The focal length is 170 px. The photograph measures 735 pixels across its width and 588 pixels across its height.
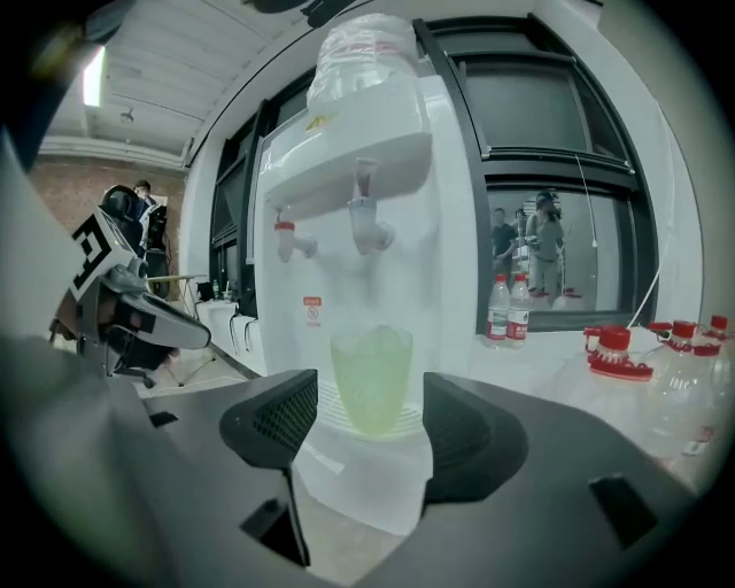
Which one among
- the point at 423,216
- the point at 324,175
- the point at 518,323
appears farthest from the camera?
the point at 518,323

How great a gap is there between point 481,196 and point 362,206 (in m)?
0.67

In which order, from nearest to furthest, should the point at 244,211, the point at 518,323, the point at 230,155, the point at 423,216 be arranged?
the point at 423,216 < the point at 518,323 < the point at 244,211 < the point at 230,155

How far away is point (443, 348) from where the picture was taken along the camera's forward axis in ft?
0.46

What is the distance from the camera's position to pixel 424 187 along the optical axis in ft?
0.53

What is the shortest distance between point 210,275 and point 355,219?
8.055 ft

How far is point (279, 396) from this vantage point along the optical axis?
0.06 meters

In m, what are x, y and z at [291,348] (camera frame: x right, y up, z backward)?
(-0.129, -0.099, -0.270)

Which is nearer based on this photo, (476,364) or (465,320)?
(465,320)

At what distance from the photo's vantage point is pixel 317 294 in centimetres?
24.0

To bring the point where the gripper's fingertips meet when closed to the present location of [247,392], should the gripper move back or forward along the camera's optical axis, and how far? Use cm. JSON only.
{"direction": "back", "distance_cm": 5.3}

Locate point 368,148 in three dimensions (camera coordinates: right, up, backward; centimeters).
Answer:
(0.0, 15.0, -15.6)

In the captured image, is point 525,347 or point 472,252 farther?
point 525,347

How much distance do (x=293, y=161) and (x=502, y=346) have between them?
0.67m

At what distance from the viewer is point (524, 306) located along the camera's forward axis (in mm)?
409

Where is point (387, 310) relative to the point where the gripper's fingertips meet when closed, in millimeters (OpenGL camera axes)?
(29, 29, -90)

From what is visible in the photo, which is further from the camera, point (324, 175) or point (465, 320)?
point (324, 175)

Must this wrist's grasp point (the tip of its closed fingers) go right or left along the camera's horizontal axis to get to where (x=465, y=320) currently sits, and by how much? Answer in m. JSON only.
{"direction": "right", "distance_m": 0.087}

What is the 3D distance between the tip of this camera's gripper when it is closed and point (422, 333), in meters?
0.10

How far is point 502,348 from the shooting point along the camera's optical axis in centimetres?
44.4

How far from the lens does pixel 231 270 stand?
1.69 metres

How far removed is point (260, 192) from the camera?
0.23 metres

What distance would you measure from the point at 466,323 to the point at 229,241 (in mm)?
2115

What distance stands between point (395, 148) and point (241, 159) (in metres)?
2.10

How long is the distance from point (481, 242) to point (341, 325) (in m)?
0.63

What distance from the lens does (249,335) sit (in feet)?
2.68

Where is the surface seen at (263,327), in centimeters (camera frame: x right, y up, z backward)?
(-16.9, -6.2, -25.3)
